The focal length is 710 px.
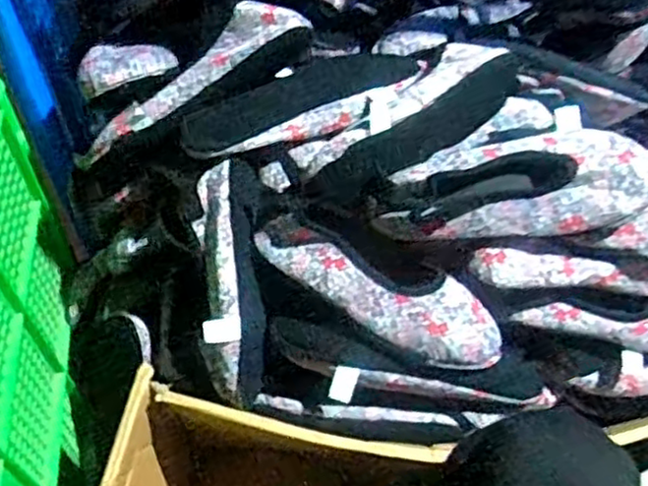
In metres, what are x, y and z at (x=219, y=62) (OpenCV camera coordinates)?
(-0.103, -0.178, 0.705)

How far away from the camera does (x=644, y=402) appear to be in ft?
2.486

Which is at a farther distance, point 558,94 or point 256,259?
point 558,94

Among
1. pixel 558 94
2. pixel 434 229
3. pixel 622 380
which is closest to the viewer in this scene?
pixel 434 229

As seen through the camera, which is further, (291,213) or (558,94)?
(558,94)

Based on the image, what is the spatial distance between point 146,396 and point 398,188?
0.317 m

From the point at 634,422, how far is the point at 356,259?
356mm

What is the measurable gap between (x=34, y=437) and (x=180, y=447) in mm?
196

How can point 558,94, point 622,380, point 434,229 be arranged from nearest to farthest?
point 434,229
point 622,380
point 558,94

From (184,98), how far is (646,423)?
586 mm

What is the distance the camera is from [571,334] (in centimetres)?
71.4

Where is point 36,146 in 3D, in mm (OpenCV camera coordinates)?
(-334, -113, 821)

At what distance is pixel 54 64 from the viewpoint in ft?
2.854

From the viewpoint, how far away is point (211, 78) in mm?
699

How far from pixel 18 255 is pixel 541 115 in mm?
582

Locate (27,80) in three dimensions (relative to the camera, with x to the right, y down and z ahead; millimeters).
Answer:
(-326, -179, 777)

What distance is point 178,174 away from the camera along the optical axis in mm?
795

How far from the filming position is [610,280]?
69.8 centimetres

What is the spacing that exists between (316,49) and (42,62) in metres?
0.310

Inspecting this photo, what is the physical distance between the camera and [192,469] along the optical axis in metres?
0.891

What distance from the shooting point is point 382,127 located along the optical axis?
0.661 m

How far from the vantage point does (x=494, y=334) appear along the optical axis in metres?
0.678

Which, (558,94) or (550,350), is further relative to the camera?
(558,94)
